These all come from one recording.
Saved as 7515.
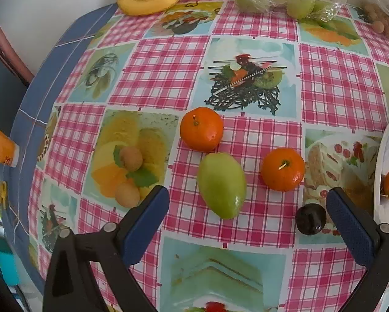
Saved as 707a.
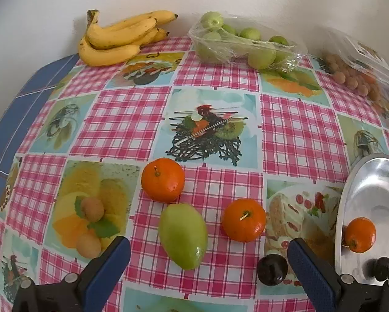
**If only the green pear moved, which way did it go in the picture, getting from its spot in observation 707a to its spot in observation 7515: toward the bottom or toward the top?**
toward the top

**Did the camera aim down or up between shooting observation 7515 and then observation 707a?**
up

